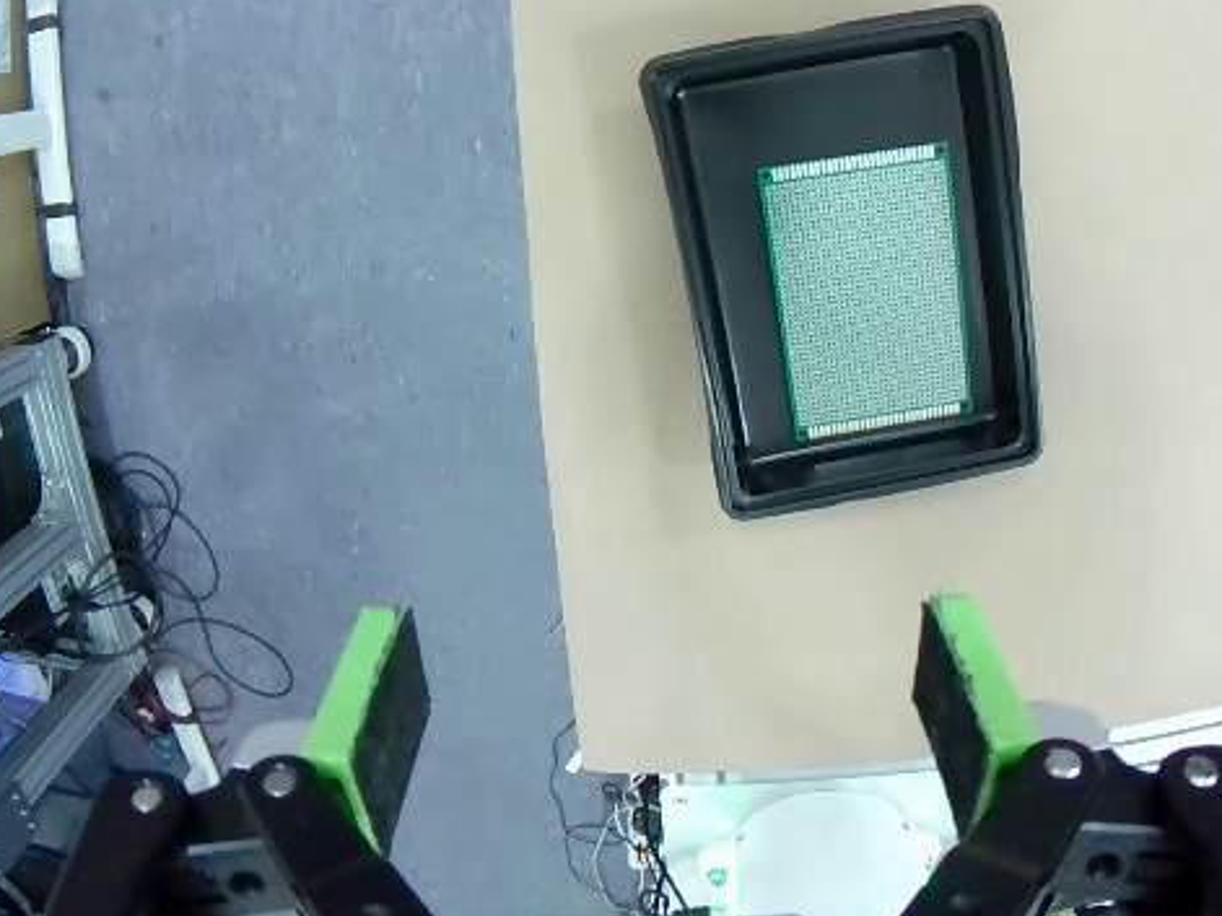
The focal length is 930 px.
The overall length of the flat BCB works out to 11.9 centimetres.
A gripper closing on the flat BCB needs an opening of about 8.0 centimetres.
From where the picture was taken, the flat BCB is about 38.6 centimetres away.
